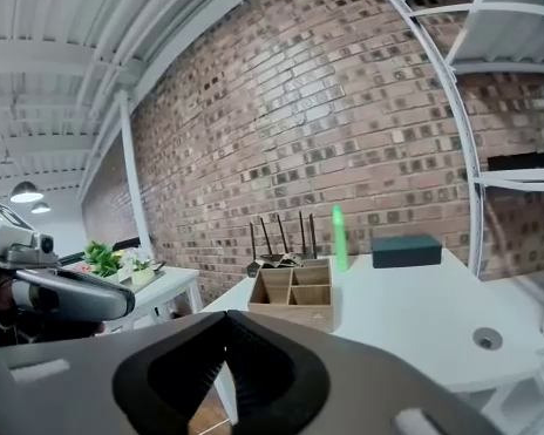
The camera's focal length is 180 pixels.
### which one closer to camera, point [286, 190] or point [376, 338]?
point [376, 338]

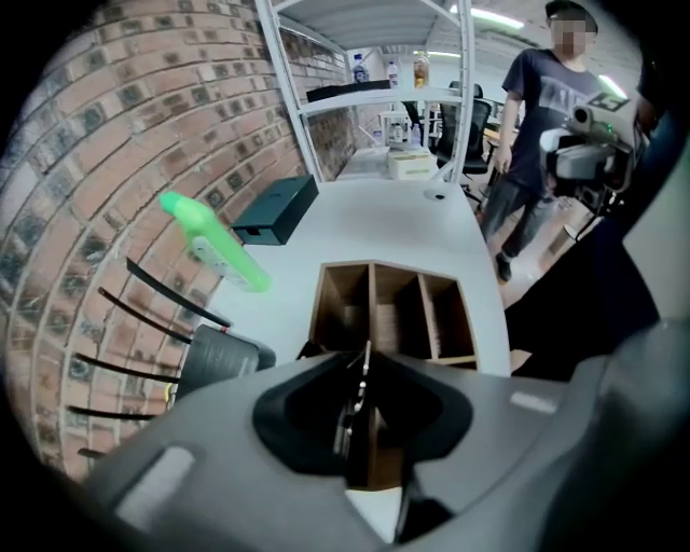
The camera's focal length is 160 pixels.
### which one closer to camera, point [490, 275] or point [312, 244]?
point [490, 275]

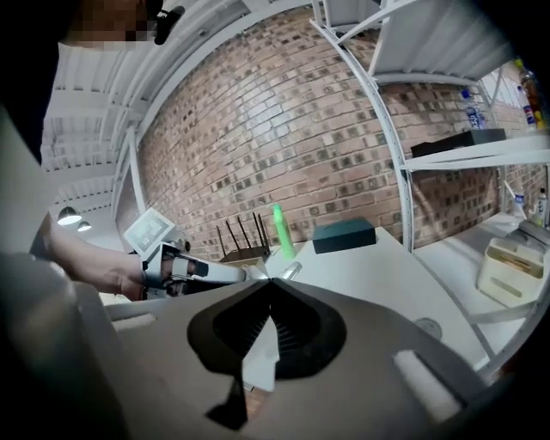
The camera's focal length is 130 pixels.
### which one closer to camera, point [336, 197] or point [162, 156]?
point [336, 197]

